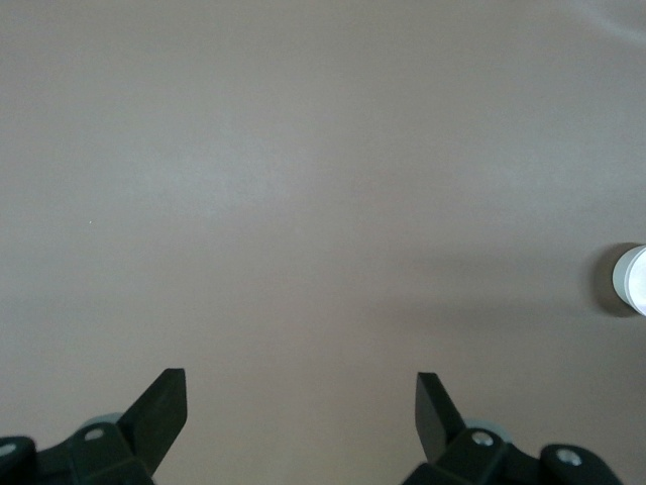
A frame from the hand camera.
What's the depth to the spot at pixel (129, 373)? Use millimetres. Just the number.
660

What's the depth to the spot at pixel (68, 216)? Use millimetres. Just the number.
644

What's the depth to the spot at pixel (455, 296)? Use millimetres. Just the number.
627

